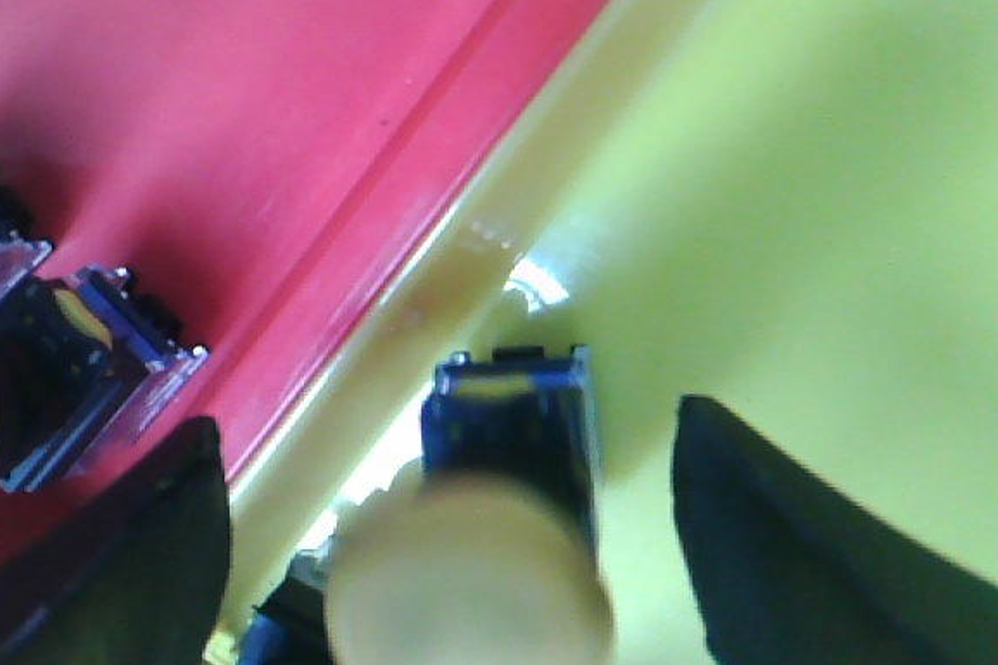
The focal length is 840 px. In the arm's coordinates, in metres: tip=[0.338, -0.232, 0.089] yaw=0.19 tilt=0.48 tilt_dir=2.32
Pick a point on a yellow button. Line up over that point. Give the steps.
Yellow button: at (472, 591)
Where the gripper would land: (456, 472)
Gap right in the image ~ 0.005 m
Gap up in the image ~ -0.011 m
Image right, in the arm's axes = (cos(yaw), sin(yaw)) = (cos(0.19), sin(0.19)) = (0.982, 0.189)
Image up, in the arm's axes = (-sin(yaw), cos(yaw)) = (-0.189, 0.982)
Move = gap right * image right + gap up * image up = 0.005 * (0.982, 0.189) + (-0.011) * (-0.189, 0.982) = (0.007, -0.010) m
Goal = tip + move = (0.338, -0.232) + (0.007, -0.010) = (0.345, -0.242) m
Length of the move = sqrt(0.007**2 + (-0.010)**2) = 0.012 m
Already lined up (within 0.02 m)? 0.012 < 0.02, so yes
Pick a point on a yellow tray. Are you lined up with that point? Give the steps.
Yellow tray: at (791, 158)
Where the gripper would land: (456, 472)
Gap right in the image ~ 0.053 m
Gap up in the image ~ 0.049 m
Image right, in the arm's axes = (cos(yaw), sin(yaw)) = (cos(0.19), sin(0.19)) = (0.982, 0.189)
Image up, in the arm's axes = (-sin(yaw), cos(yaw)) = (-0.189, 0.982)
Move = gap right * image right + gap up * image up = 0.053 * (0.982, 0.189) + 0.049 * (-0.189, 0.982) = (0.043, 0.058) m
Goal = tip + move = (0.338, -0.232) + (0.043, 0.058) = (0.381, -0.174) m
Length of the move = sqrt(0.043**2 + 0.058**2) = 0.072 m
Lined up (within 0.02 m)? 0.072 >= 0.02, so no
